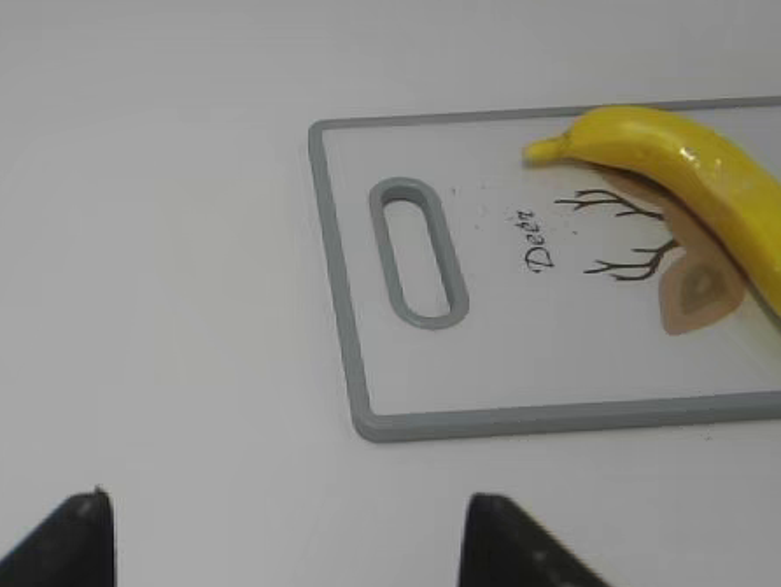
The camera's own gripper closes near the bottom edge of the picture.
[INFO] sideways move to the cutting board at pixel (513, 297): 120 mm right.
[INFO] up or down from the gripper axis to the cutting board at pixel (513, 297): Down.
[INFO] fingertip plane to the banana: 373 mm.
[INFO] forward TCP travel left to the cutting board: 316 mm.
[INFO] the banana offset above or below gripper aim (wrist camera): 2 mm up.
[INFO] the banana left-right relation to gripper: Right.
